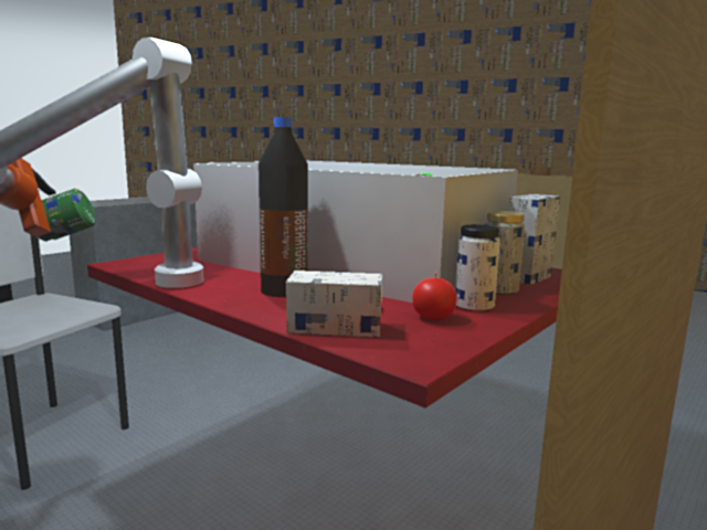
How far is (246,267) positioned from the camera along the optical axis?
3.716 ft

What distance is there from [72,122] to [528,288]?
0.87 meters

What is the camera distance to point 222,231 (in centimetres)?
115.4

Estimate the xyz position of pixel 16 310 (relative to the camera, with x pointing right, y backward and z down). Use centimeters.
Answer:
(-114.5, -178.7, 15.6)

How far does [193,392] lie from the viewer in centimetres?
222.0

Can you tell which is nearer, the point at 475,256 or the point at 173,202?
the point at 475,256

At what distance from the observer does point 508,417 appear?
2.06 m

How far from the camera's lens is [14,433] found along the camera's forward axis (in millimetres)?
1542

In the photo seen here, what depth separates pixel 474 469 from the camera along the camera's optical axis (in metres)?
1.73

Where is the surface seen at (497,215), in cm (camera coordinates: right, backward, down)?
(26.1, -95.3, -8.9)

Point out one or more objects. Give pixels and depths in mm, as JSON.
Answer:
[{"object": "jar", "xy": [477, 267], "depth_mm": 855}, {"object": "box", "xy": [537, 234], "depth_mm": 1040}]

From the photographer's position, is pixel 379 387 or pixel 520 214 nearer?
pixel 379 387

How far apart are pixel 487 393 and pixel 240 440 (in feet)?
3.46

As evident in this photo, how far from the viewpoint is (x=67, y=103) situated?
2.851 feet

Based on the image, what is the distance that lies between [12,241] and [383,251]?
1.56m

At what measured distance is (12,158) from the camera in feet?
2.83

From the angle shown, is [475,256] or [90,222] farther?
[90,222]

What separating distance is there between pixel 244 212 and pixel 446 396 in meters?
1.44
